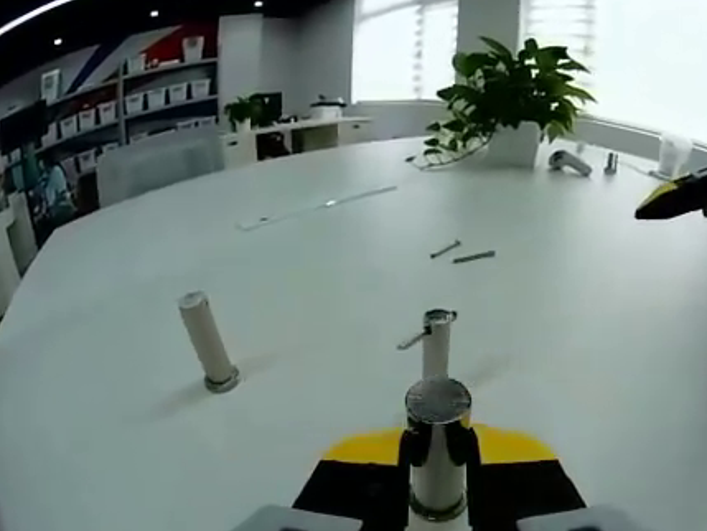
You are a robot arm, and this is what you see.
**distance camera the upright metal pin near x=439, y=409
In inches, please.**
3.6 inches

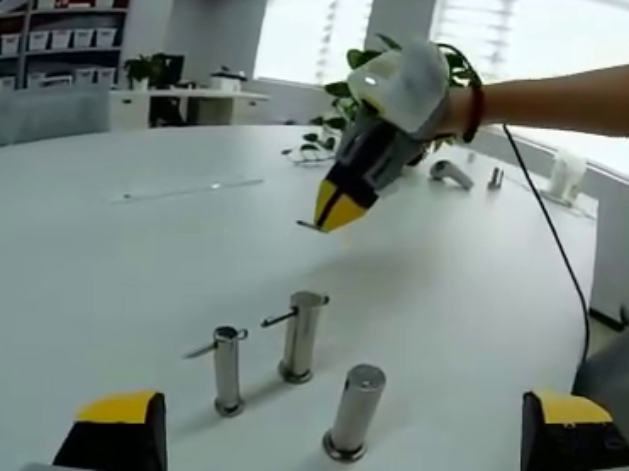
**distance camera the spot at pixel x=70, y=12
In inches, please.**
126.6 inches

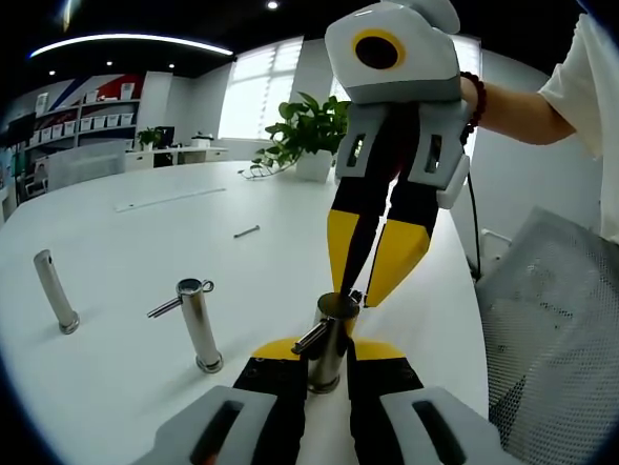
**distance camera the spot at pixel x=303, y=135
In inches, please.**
29.9 inches

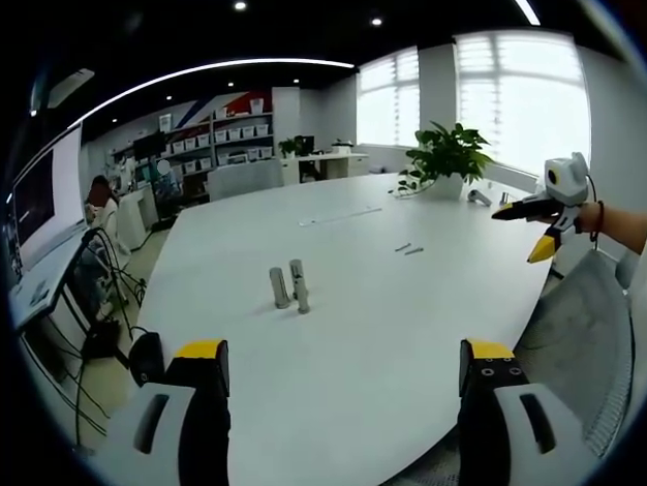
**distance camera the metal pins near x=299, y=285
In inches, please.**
12.5 inches

